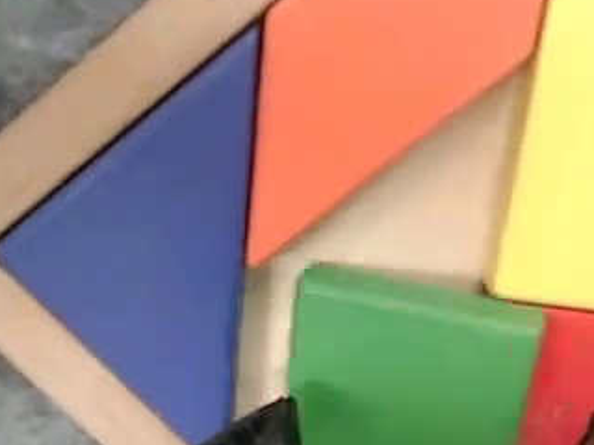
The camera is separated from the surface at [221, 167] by 11.8 cm.
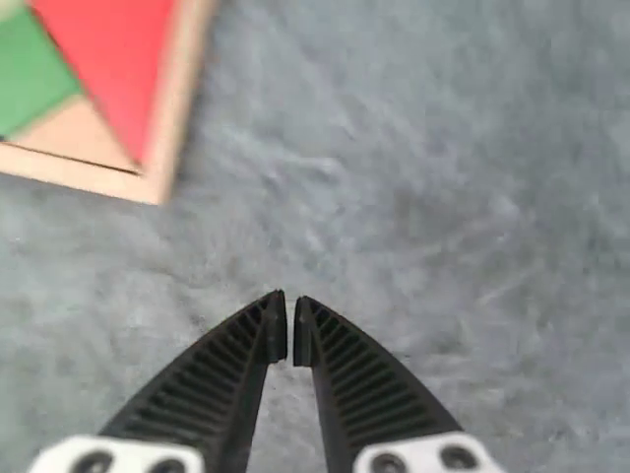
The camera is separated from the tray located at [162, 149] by 16.7 cm.
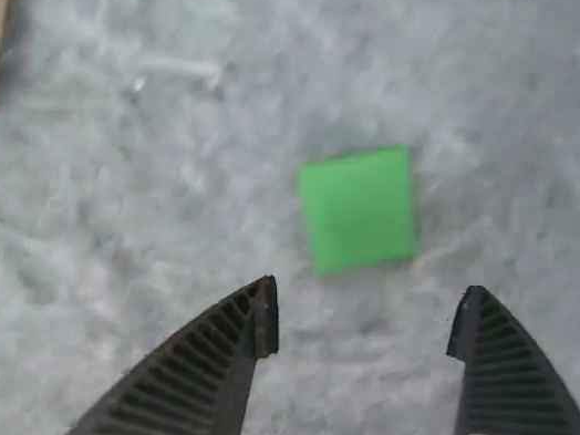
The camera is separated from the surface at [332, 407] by 18.9 cm.
